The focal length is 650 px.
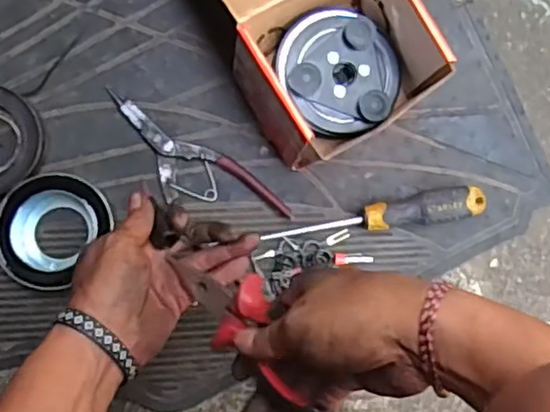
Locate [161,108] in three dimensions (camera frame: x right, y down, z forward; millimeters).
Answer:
(-101, -87, 582)

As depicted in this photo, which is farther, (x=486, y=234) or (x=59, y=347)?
(x=486, y=234)

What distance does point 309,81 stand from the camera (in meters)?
0.541

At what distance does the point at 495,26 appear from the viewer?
0.618 metres

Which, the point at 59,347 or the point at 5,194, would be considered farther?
the point at 5,194

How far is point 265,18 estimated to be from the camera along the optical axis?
0.538 meters

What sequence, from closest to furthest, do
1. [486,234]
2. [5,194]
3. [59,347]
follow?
[59,347], [5,194], [486,234]

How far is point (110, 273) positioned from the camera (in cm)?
42.5

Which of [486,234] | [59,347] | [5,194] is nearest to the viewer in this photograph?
[59,347]

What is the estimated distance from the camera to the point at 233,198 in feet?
1.924

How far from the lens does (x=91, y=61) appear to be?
58.0cm

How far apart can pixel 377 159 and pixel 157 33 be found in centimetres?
23.2

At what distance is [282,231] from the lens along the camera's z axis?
23.25 inches

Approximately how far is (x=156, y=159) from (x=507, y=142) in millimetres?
332

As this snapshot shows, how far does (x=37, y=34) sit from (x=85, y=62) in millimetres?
49

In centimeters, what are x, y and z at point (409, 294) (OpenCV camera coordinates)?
(6.8, 4.4, 32.2)

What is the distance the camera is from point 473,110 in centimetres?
60.6

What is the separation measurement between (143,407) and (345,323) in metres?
0.297

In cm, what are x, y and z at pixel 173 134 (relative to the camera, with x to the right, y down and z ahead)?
(-9.0, -6.4, 58.4)

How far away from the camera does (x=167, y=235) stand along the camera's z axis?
48.7 centimetres

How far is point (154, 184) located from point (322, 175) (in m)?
0.151

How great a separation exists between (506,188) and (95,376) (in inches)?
16.20

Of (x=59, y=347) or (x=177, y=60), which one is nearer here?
(x=59, y=347)
